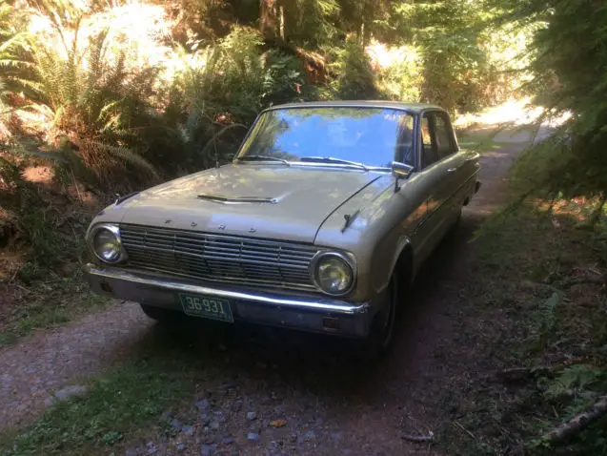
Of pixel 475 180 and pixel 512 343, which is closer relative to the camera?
pixel 512 343

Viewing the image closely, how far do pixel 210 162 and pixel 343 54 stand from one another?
598 centimetres

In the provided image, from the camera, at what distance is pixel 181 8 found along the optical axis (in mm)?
10768

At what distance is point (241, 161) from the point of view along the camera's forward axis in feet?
15.0

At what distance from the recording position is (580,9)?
2.78 metres

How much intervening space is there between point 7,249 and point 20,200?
1.77ft

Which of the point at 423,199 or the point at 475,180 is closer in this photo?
the point at 423,199

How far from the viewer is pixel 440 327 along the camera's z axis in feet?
13.3

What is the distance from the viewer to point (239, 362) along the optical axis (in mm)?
3532

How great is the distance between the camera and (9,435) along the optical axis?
2.82 m

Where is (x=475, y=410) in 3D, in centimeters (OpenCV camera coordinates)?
(103, 110, 295)

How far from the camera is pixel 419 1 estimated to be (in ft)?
52.8

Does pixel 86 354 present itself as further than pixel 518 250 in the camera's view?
No

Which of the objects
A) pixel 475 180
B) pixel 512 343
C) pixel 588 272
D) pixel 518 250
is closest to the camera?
pixel 512 343

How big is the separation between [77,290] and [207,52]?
5739mm

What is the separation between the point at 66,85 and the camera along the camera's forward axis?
6265 mm

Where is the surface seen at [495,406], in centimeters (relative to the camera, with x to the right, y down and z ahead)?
(115, 107, 294)

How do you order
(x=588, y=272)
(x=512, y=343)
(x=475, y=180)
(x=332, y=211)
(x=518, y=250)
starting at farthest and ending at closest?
1. (x=475, y=180)
2. (x=518, y=250)
3. (x=588, y=272)
4. (x=512, y=343)
5. (x=332, y=211)

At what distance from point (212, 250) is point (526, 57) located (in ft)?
8.19

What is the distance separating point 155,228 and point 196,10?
29.6 ft

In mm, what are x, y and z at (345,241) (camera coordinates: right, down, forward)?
(237, 78, 2781)

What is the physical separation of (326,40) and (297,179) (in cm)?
954

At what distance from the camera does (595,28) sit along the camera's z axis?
2746mm
